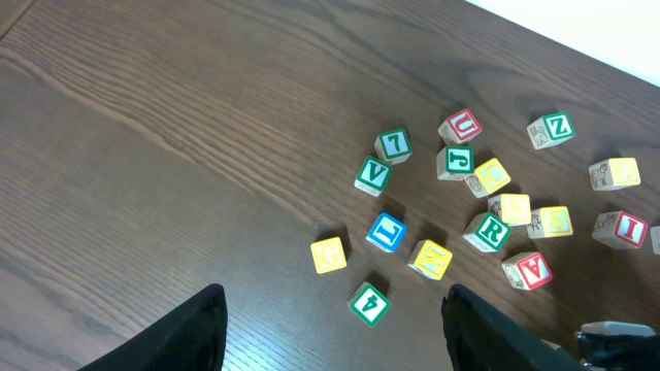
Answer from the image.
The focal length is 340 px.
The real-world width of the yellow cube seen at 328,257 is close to 3 centimetres.
